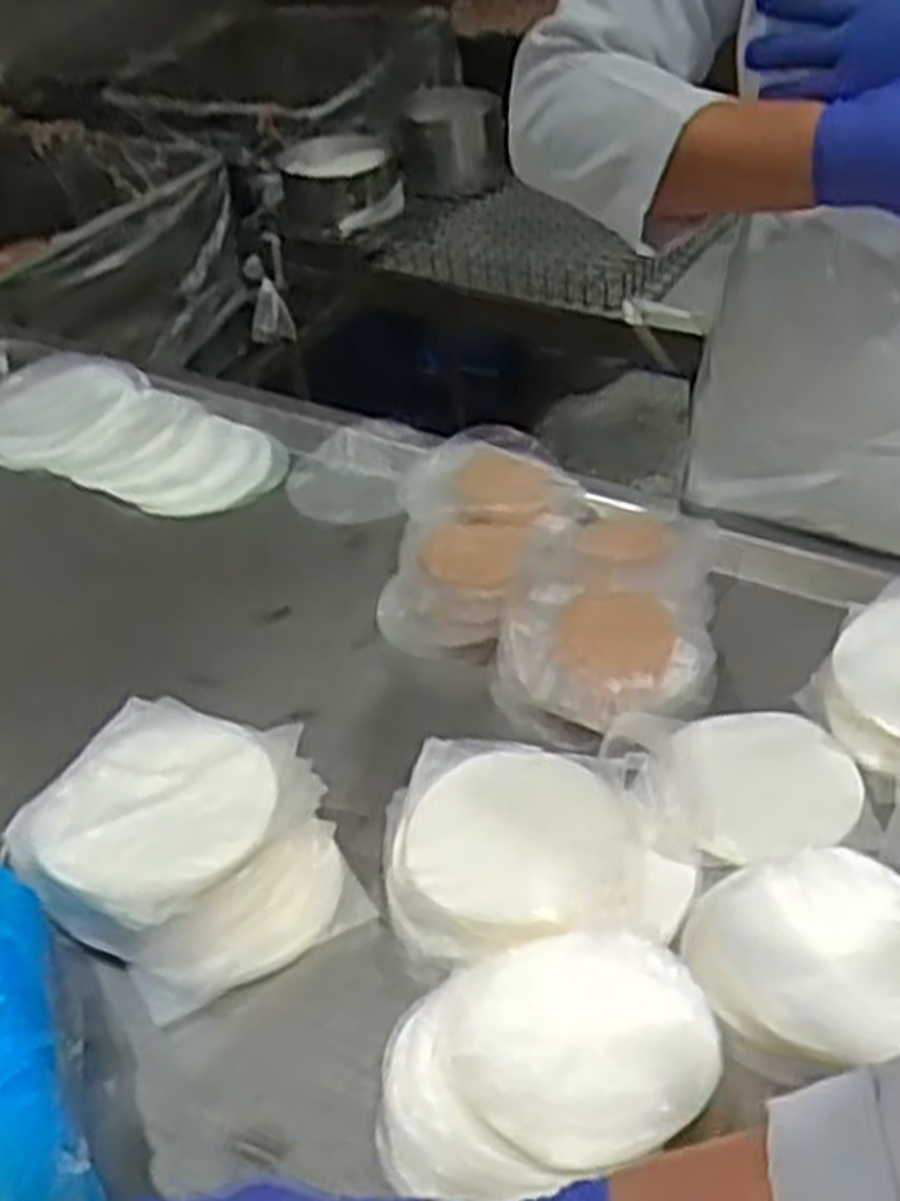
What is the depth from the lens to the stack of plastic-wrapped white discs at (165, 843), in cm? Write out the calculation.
Edge pixels: (20, 879), (301, 724)
Actual size parallel to the image plane ≈ 18.1 cm
Apparent size = √((301 − 20)² + (879 − 724)²) = 321 px
Focal length ≈ 1240 px
Distance = focal length × actual size / apparent size = 1240 × 18.1 / 321 = 69.9 cm
